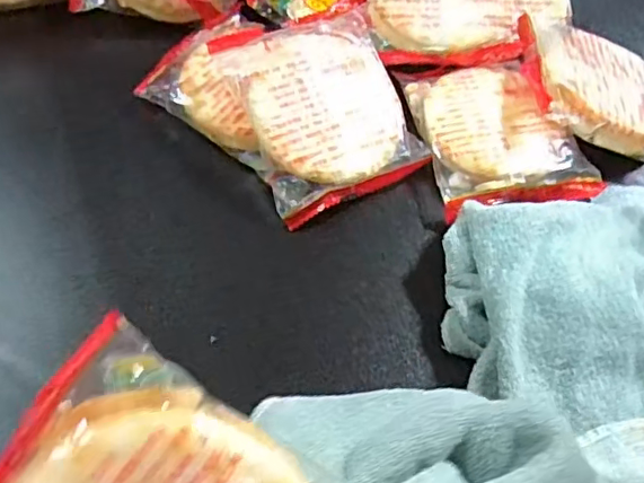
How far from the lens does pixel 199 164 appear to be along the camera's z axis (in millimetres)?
338

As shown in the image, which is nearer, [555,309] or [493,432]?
[493,432]

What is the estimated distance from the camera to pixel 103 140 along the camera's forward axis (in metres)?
0.344

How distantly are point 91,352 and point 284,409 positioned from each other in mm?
93

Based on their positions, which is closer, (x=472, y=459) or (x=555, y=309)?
(x=472, y=459)

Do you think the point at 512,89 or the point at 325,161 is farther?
the point at 512,89

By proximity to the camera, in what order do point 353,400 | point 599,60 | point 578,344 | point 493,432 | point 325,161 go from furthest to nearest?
point 599,60, point 325,161, point 578,344, point 353,400, point 493,432

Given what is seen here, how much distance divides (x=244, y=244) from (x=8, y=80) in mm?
177

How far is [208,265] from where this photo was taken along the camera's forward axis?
30.9 cm

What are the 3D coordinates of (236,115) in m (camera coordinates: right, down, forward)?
(-0.045, -0.065, 0.328)

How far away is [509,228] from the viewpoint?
0.903 feet

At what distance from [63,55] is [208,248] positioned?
0.542ft

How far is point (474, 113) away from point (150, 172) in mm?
175

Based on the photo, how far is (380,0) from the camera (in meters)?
0.353

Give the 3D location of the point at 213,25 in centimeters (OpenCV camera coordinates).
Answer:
(-6.4, -12.8, 37.5)

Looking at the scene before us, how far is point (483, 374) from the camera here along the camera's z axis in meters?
0.265

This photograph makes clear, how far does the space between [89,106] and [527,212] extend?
0.797ft

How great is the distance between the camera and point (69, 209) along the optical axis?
31.6cm

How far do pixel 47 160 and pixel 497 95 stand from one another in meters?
0.244

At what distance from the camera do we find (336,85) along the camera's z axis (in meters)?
0.321

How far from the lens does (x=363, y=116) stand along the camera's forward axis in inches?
12.57

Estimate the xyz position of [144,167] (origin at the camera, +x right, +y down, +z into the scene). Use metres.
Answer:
(-0.094, -0.039, 0.336)

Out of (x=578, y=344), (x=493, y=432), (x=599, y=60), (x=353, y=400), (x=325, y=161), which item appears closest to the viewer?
(x=493, y=432)
